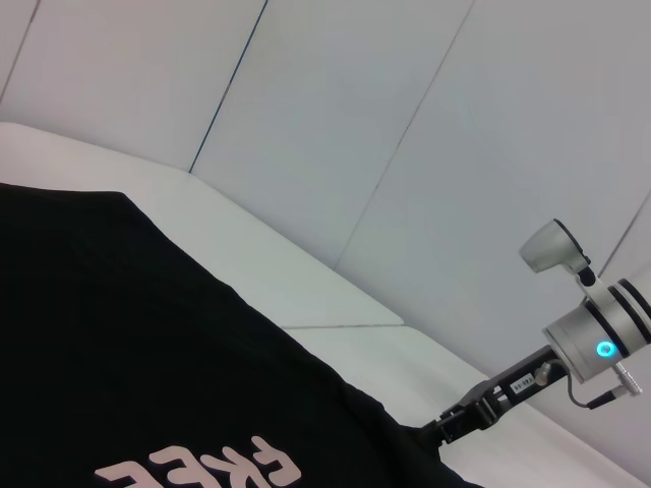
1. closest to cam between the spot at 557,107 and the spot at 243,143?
The spot at 557,107.
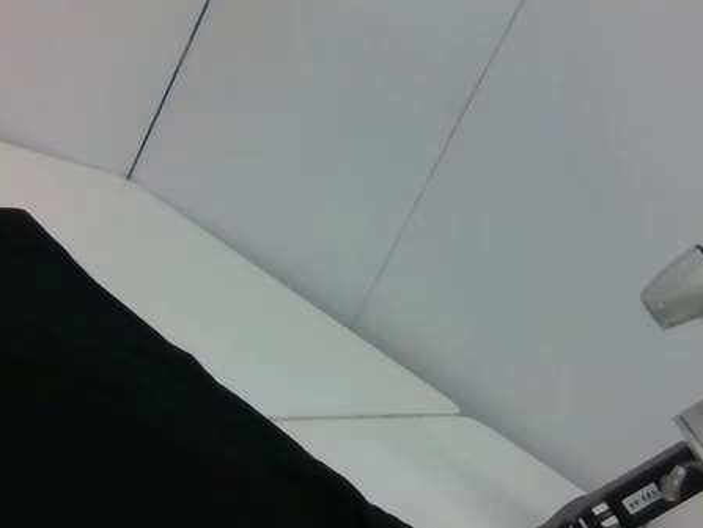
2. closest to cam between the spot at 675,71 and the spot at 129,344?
The spot at 129,344.
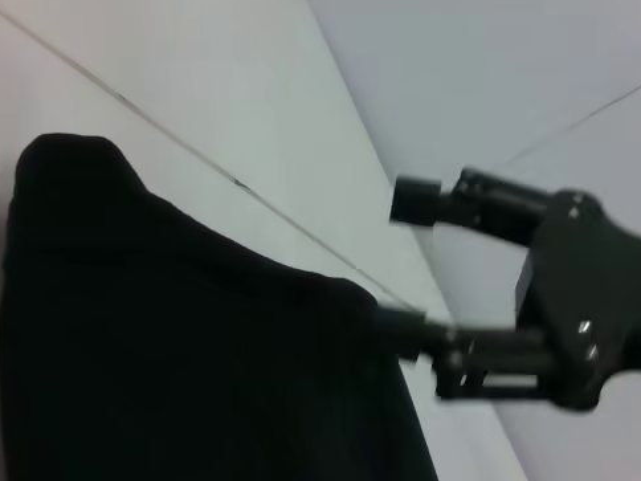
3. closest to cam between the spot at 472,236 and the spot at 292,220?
The spot at 292,220.
